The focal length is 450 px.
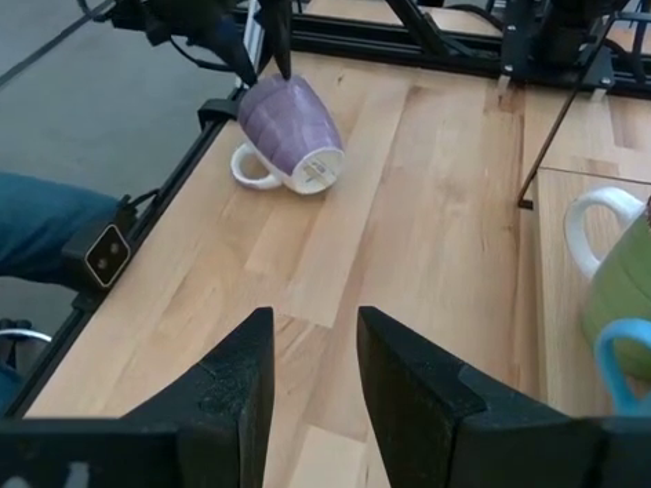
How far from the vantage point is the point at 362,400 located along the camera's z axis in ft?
1.088

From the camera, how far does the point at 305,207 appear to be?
0.452m

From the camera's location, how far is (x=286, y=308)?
378 mm

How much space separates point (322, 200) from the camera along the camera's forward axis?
0.460 metres

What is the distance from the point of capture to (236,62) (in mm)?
430

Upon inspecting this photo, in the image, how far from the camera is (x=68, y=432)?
33mm

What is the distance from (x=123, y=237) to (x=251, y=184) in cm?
13.9

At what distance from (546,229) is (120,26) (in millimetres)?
667

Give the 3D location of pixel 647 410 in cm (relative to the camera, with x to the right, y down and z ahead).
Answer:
(16.1, 8.4, 24.3)

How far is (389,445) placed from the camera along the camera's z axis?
86mm

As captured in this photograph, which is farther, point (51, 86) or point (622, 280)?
point (51, 86)

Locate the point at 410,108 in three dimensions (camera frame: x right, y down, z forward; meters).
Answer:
(0.101, -0.166, 0.566)

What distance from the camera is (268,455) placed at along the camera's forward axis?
30.3cm

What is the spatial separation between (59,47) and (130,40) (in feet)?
1.233

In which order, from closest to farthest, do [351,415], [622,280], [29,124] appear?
[622,280] → [351,415] → [29,124]

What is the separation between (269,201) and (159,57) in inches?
82.12

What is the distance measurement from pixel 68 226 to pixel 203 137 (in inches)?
9.67

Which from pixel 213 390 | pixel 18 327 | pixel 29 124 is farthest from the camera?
pixel 29 124

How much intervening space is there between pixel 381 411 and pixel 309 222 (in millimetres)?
355

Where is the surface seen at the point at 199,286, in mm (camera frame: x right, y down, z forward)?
(-112, 37, 388)

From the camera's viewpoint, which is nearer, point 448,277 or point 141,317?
point 141,317

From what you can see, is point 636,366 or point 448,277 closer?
point 636,366

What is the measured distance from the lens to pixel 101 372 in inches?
13.11
